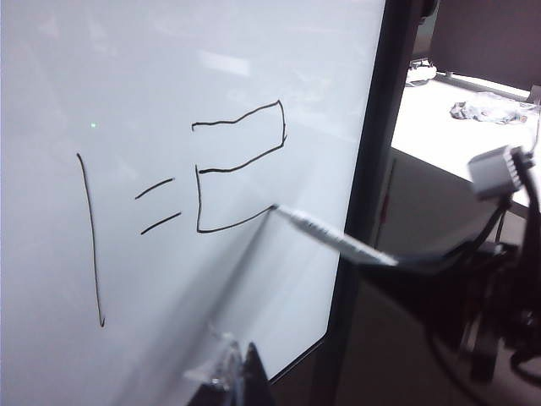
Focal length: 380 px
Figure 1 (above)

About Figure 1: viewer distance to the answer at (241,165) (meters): 0.290
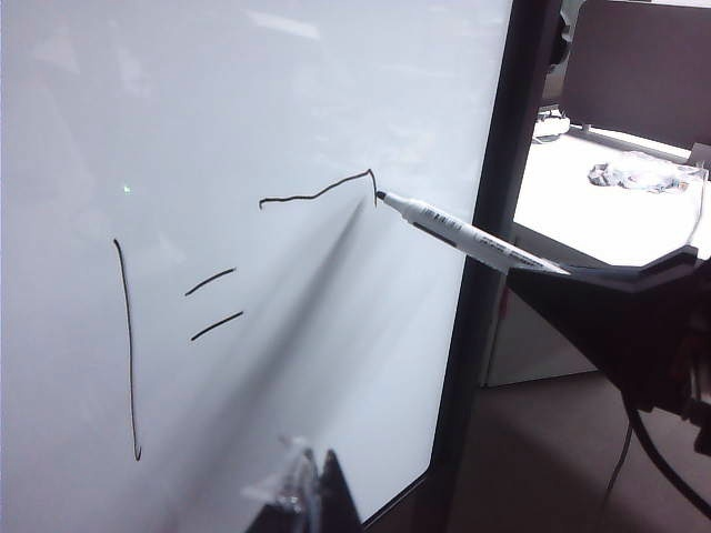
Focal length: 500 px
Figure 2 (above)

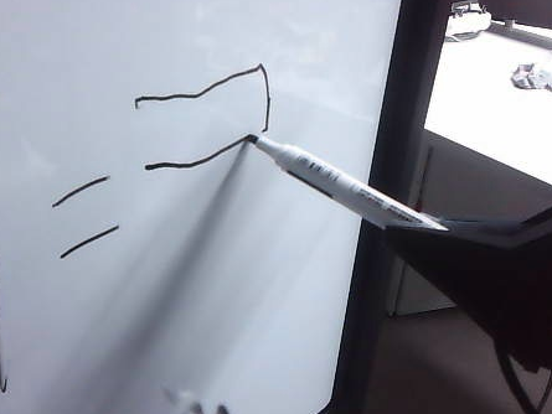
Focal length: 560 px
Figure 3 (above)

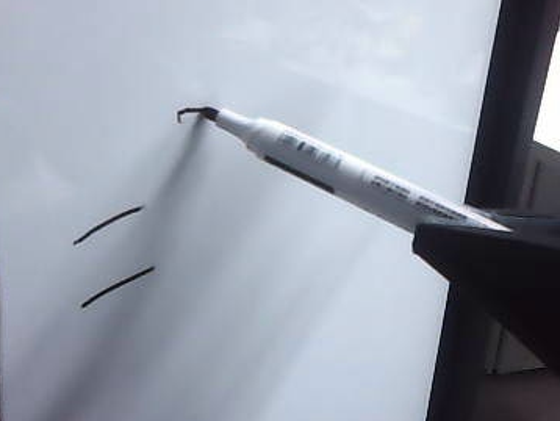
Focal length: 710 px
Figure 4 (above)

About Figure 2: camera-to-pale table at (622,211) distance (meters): 0.988
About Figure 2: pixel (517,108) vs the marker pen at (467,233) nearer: marker pen at (467,233)
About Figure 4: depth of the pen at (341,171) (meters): 0.241
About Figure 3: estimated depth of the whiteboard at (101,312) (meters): 0.286
